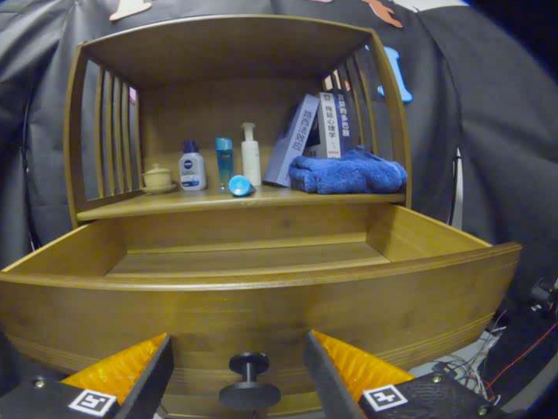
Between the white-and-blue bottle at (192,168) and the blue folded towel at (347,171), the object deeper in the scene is the white-and-blue bottle.
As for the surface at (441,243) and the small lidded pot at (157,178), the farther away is the small lidded pot at (157,178).
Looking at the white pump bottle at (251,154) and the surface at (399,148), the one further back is the white pump bottle at (251,154).
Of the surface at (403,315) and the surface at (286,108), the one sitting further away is the surface at (286,108).
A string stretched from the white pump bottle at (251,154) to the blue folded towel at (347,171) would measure 31.8 cm.
